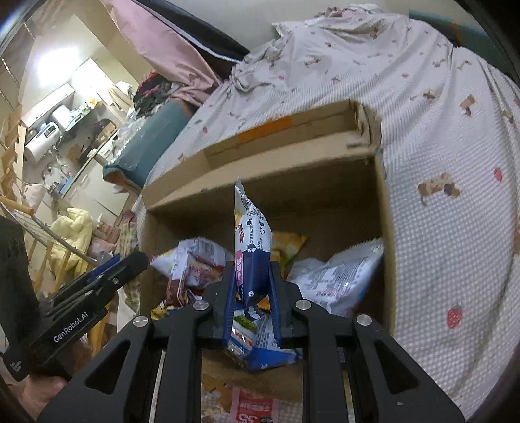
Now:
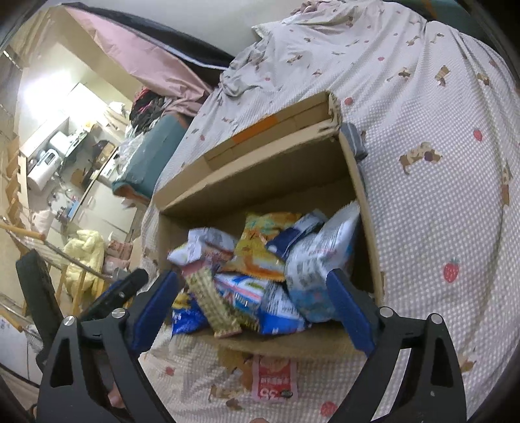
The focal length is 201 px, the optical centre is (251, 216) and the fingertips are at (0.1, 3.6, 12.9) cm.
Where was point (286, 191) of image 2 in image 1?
[293, 206]
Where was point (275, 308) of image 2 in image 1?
[265, 342]
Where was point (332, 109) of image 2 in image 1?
[363, 122]
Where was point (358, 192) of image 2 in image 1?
[384, 228]
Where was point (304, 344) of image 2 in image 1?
[291, 378]
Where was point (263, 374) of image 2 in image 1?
[243, 399]
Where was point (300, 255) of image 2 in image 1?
[304, 290]
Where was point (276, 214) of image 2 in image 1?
[278, 232]
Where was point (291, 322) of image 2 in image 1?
[281, 355]
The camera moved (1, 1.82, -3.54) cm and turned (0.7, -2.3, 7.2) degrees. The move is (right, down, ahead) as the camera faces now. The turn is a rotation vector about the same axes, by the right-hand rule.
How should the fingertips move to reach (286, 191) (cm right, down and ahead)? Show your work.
Same point in image 1: (293, 206)
Lens distortion: small
Without the rotation = (293, 206) rotated by (-0.7, 2.3, -7.2) degrees = (300, 203)
Parallax in x = 300 - 286 = 14 px
Pixels from centre = 300 - 251 = 49 px
Depth = (focal length × move right - pixels from centre × move ahead) / parallax = (201 × 1 - 49 × (-3.54)) / 14 = (201 - (-173.46)) / 14 = 374.46 / 14 = 26.7 cm
Right of the camera = (x - centre x) × depth / focal length = (286 - 251) × 26.7 / 201 = 4.6 cm
Down from the camera = (y - centre y) × depth / focal length = (191 - 216) × 26.7 / 201 = -3.3 cm
Offset = (right, down, depth) - fingertips = (4.6, -3.3, 26.7) - (0.1, 3.6, 12.9) = (4.5, -6.9, 13.8) cm
Between the fingers? no
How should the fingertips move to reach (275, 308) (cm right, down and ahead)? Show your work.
Same point in image 1: (265, 342)
Lens distortion: too large to triangulate
Depth by eye ≈ 19.7 cm
Right of the camera ≈ 2.5 cm
Down from the camera ≈ 9.8 cm
Offset = (right, down, depth) - fingertips = (2.5, 9.8, 19.7) - (0.1, 3.6, 12.9) = (2.4, 6.2, 6.8) cm
Between the fingers? no
